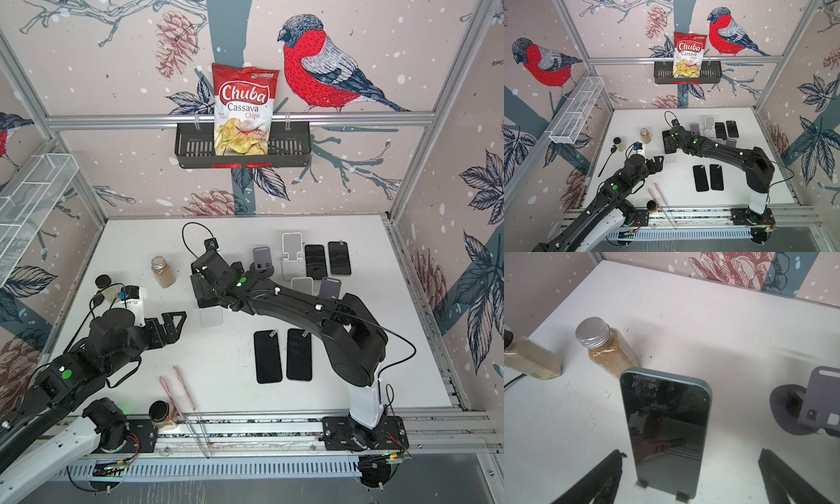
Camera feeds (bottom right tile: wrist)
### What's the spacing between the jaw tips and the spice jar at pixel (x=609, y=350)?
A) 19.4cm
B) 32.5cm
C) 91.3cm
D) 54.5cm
A

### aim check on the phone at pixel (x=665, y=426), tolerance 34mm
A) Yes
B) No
A

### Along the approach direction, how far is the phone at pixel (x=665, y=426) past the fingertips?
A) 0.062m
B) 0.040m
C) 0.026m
C

